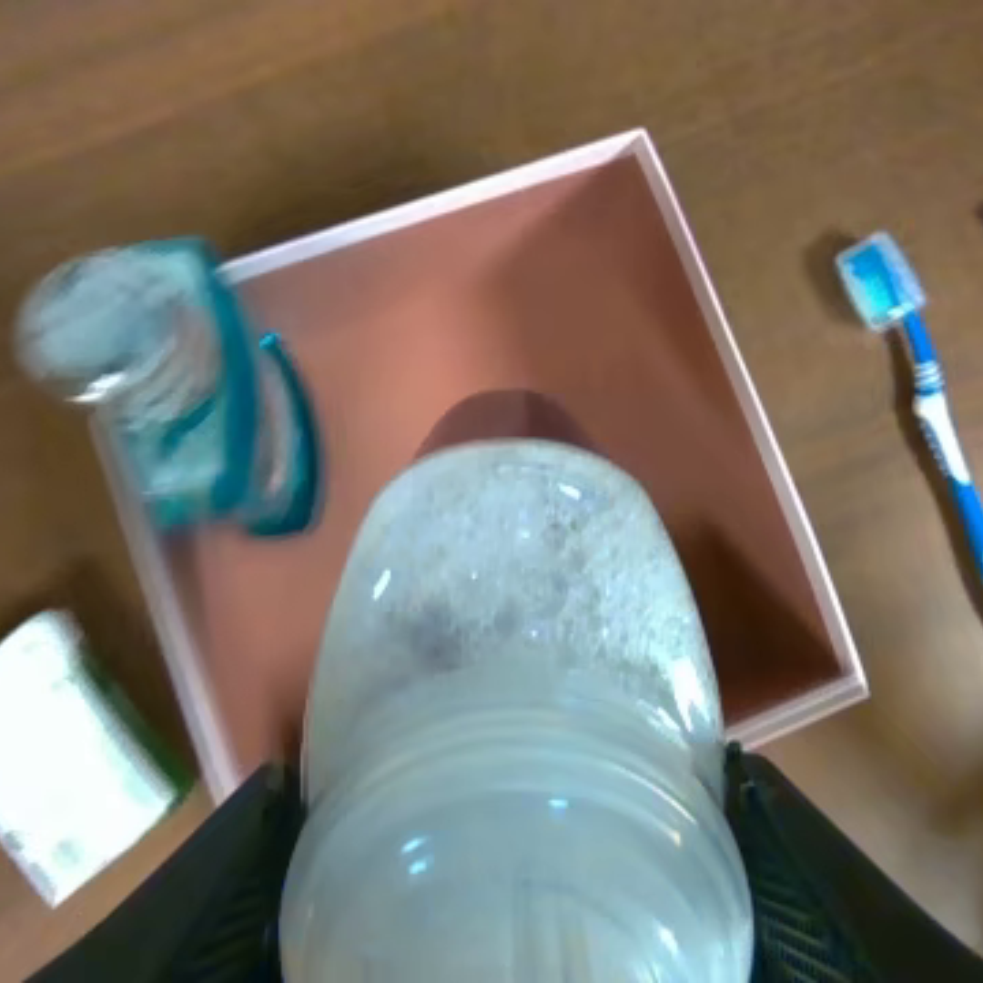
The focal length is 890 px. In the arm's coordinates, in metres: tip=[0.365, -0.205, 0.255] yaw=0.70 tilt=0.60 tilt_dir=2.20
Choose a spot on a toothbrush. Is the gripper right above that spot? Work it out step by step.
Toothbrush: pixel (877, 274)
Where the gripper would land: (517, 807)
Gap right in the picture ≈ 0.159 m
Gap up in the picture ≈ 0.164 m
Picture right, in the arm's axes = (cos(yaw), sin(yaw)) = (cos(0.70), sin(0.70)) = (0.765, 0.644)
Picture up, in the arm's axes = (-sin(yaw), cos(yaw)) = (-0.644, 0.765)
Move = gap right * picture right + gap up * picture up = 0.159 * (0.765, 0.644) + 0.164 * (-0.644, 0.765) = (0.016, 0.228) m
Goal = tip + move = (0.365, -0.205) + (0.016, 0.228) = (0.381, 0.023) m
Distance to move = sqrt(0.016^2 + 0.228^2) = 0.229 m
Lined up (within 0.02 m)? 0.229 >= 0.02, so no
